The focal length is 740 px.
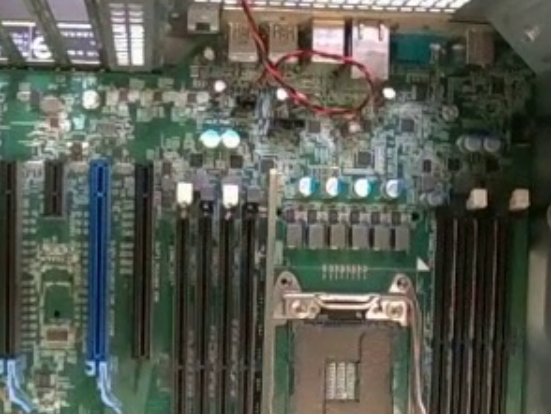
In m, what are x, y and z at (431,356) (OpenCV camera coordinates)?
(0.076, 0.074, 0.367)

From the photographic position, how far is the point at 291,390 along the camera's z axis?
0.353m

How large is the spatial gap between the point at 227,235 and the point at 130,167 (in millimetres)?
56

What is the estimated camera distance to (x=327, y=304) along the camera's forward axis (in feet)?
1.172

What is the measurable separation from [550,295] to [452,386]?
2.50 inches

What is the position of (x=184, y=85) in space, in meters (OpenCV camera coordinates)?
(-0.043, -0.057, 0.353)

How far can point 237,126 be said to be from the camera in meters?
0.355

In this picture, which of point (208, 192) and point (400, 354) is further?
point (400, 354)

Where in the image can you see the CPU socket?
(343, 373)

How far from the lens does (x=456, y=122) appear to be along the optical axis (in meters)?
0.375

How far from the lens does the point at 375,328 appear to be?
362 millimetres

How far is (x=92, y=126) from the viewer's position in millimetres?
346

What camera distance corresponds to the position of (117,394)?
0.339m

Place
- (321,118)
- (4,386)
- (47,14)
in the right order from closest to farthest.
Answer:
1. (47,14)
2. (4,386)
3. (321,118)

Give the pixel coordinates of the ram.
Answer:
(265, 319)

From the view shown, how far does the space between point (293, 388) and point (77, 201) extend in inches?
5.38

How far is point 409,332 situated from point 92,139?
0.588ft

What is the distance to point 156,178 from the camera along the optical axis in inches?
13.69

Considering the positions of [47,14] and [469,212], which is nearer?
[47,14]
